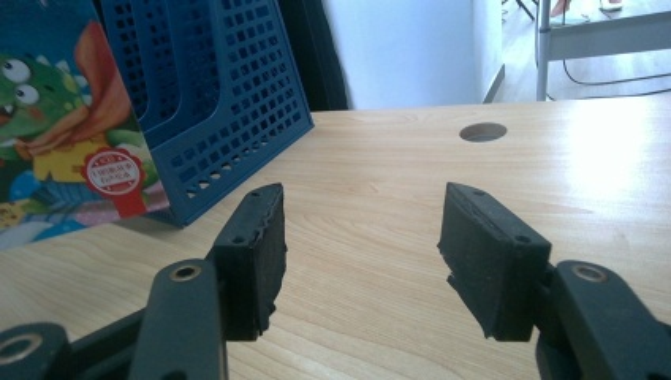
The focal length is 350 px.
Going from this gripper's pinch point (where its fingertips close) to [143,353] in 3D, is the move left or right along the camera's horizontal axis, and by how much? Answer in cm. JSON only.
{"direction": "left", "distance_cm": 3.5}

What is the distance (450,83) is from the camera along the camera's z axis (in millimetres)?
1743

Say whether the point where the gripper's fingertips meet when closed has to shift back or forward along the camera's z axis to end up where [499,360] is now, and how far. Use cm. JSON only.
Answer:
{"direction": "forward", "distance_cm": 6.3}

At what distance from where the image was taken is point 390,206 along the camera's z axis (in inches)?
12.23

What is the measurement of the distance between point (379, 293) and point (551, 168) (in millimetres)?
193

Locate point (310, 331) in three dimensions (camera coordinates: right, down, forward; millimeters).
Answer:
(-15, 91, 219)

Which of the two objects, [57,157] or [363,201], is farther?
[363,201]

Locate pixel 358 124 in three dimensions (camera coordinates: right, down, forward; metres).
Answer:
(0.035, -0.096, 0.509)

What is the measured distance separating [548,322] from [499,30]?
94.52 inches

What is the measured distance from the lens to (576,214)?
246 mm

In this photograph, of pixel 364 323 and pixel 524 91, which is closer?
pixel 364 323

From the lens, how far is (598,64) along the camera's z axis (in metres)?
1.973

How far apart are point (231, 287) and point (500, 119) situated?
41.1cm

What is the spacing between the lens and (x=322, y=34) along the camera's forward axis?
1599 millimetres

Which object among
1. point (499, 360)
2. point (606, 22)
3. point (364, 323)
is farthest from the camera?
point (606, 22)

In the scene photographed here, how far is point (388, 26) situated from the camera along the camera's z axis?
5.474 ft

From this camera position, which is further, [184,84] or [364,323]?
[184,84]

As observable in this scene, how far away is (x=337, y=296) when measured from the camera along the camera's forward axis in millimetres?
237

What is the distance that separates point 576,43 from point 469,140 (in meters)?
1.518

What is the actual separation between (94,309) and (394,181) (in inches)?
11.57

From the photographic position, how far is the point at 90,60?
0.214 metres

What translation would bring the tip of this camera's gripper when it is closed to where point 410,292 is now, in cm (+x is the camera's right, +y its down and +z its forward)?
(4.1, 6.1, 11.3)

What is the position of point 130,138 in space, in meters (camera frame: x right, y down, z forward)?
(-0.139, -0.035, 0.233)

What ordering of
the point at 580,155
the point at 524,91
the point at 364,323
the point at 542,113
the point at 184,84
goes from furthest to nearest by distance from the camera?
1. the point at 524,91
2. the point at 184,84
3. the point at 542,113
4. the point at 580,155
5. the point at 364,323

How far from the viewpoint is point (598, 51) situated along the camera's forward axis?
57.17 inches

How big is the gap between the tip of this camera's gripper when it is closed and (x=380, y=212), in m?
0.197

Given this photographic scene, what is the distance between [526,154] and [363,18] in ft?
5.168
